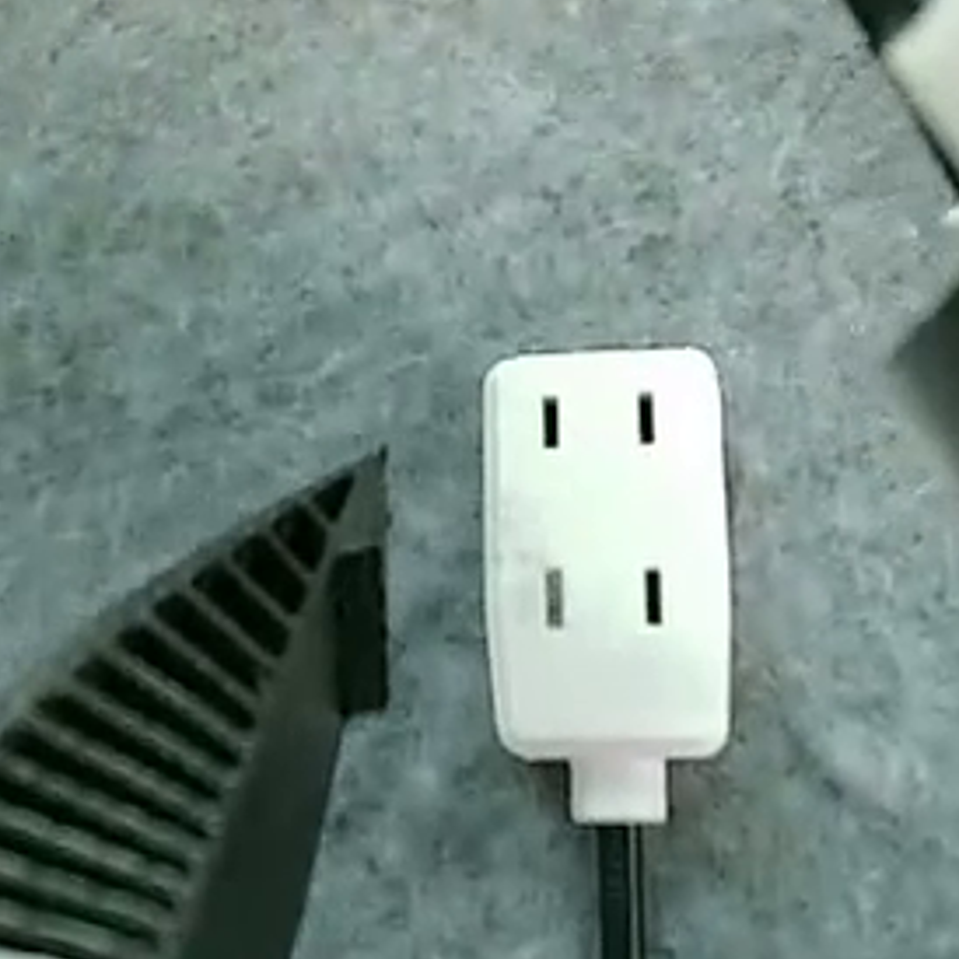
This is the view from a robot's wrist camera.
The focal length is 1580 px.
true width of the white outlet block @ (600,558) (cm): 2.9
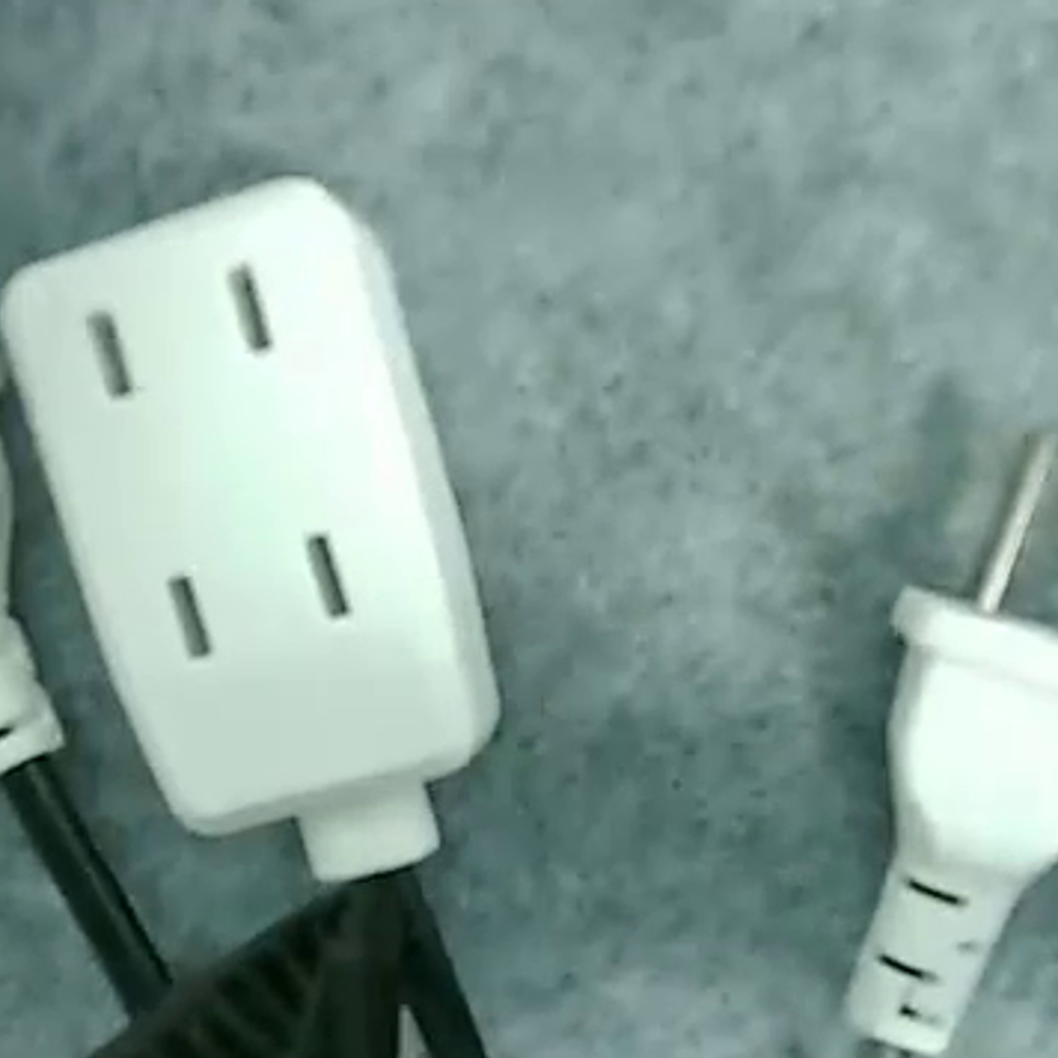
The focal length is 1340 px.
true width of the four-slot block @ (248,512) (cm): 3.1
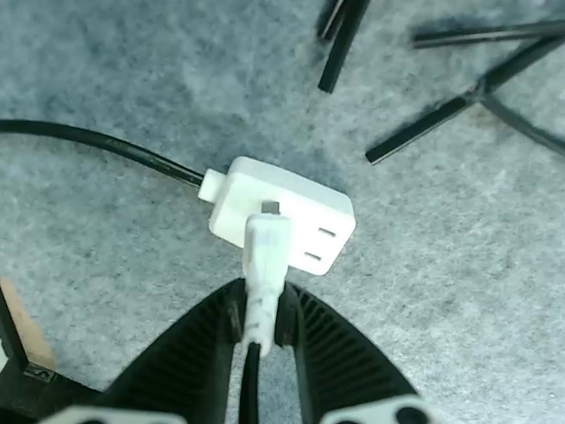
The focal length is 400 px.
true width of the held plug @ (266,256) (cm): 1.1
